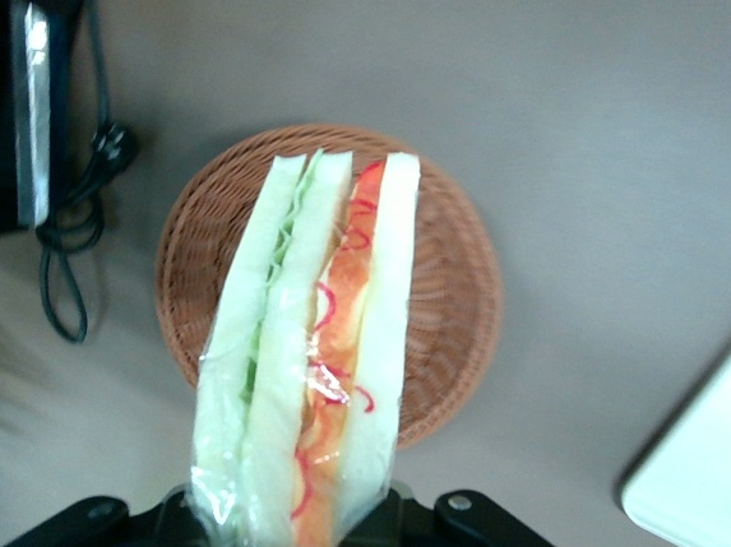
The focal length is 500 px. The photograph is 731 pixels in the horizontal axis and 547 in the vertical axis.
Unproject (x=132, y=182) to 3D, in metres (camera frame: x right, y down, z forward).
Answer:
(-0.218, -0.084, 0.462)

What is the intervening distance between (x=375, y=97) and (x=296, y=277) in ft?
1.053

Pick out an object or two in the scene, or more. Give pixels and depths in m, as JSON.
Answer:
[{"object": "basket", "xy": [461, 278], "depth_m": 0.416}]

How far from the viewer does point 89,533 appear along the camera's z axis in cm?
9.9

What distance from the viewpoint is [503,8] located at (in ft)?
1.291

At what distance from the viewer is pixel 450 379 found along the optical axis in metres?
0.423

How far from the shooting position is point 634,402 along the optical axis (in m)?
0.457

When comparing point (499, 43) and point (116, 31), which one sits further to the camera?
point (116, 31)

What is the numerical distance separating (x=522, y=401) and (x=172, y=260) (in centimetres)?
34.6

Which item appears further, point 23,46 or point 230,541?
point 23,46

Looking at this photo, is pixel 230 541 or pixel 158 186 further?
pixel 158 186

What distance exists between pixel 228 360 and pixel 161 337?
1.361 ft

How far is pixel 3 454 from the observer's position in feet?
1.821

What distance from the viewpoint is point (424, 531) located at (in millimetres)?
106

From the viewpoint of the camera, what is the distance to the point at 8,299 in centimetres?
50.4

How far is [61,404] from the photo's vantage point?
53.2 cm

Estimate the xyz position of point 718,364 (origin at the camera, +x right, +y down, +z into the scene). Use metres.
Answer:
(0.316, 0.081, 0.439)

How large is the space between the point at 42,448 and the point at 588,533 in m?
0.603
